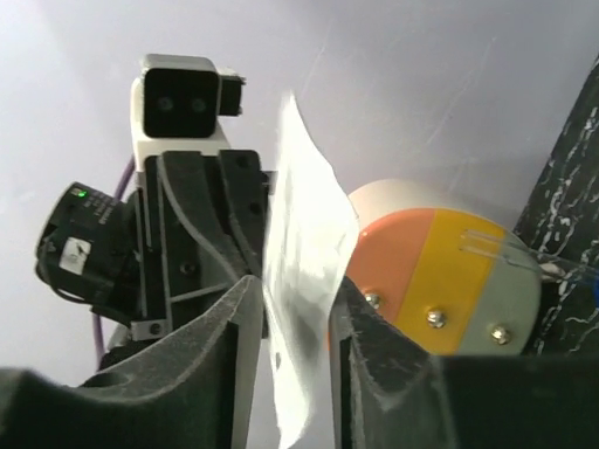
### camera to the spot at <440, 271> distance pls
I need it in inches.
20.9 inches.

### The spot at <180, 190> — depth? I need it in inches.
9.9 inches.

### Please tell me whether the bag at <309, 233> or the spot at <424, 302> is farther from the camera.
The spot at <424, 302>.

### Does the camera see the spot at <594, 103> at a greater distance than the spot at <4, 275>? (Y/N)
N.

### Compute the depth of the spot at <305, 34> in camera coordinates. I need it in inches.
25.6 inches.

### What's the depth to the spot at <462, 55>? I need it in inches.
25.9 inches.

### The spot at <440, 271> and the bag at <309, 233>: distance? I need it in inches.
16.4 inches.

